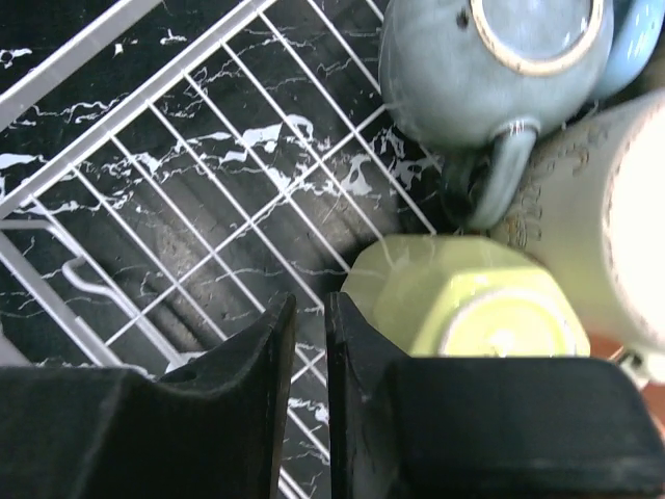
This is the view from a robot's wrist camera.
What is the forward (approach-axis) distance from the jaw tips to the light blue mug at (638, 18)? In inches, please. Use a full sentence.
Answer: Along the gripper's pointing direction, the light blue mug at (638, 18) lies ahead of the fingertips by 4.0in.
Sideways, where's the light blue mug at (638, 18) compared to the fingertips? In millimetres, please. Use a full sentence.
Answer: Measured sideways from the fingers, the position of the light blue mug at (638, 18) is 139mm right.
